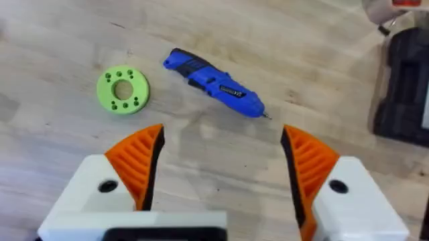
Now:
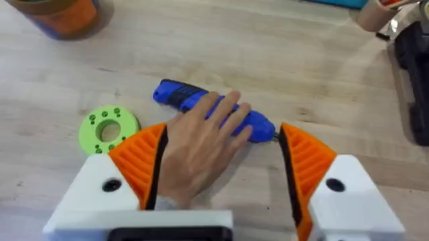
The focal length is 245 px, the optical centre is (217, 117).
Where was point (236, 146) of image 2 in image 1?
moved
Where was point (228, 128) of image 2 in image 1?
moved
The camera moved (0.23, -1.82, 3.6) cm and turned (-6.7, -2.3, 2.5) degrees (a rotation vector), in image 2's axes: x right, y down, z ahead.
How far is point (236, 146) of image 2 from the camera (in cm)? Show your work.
In image 1: it moved, so can't triangulate
Depth ≈ 34.1 cm
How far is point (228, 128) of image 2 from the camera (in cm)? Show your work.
In image 1: it moved, so can't triangulate
Depth ≈ 32.3 cm
